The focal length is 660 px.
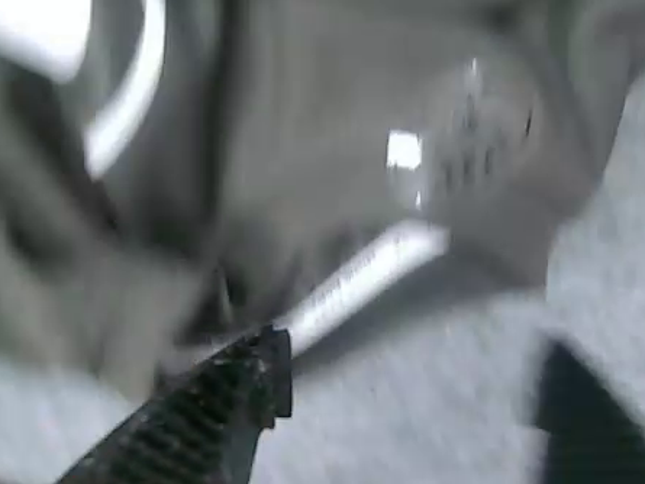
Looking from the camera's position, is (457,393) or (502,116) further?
(457,393)

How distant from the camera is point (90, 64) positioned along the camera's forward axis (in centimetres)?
17.2

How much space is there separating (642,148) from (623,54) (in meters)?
0.027

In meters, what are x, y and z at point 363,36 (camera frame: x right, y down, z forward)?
(0.010, -0.050, 0.162)

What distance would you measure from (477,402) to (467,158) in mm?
91

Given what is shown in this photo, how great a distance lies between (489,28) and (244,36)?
0.060 metres

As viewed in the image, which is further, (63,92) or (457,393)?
(457,393)

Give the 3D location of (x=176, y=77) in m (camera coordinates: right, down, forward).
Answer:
(-0.038, -0.042, 0.171)

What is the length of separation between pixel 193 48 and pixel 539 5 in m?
0.084

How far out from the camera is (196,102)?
174 millimetres

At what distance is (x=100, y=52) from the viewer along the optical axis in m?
0.170

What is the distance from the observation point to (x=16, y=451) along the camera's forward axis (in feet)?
0.823

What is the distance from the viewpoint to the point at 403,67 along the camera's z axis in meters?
0.165

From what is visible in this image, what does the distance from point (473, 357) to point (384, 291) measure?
0.039 metres

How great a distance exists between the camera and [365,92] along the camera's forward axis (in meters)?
0.169

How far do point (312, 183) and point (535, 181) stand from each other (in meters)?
0.060

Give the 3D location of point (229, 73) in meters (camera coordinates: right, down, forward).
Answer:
(-0.024, -0.043, 0.170)

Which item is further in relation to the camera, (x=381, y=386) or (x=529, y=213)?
(x=381, y=386)

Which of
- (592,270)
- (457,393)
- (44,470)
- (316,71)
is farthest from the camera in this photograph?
(44,470)

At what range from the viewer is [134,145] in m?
0.180

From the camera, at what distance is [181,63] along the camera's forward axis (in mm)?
169

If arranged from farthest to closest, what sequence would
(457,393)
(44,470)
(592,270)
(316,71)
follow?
1. (44,470)
2. (457,393)
3. (592,270)
4. (316,71)

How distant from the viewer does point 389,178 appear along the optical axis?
18.0 centimetres
